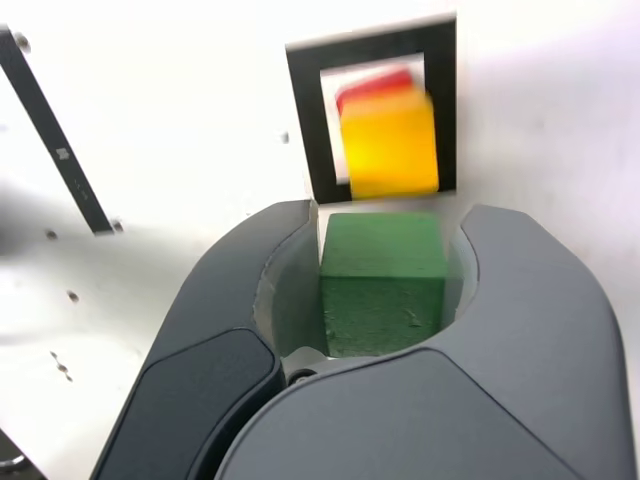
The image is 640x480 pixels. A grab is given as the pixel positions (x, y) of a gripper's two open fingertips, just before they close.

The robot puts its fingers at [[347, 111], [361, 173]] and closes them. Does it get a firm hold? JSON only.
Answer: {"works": false, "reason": "too_narrow"}

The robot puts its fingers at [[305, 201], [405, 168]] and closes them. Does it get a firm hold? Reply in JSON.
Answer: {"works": false, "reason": "finger_hits_object"}

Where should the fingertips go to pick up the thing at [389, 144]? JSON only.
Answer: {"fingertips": [[329, 151], [451, 118]]}

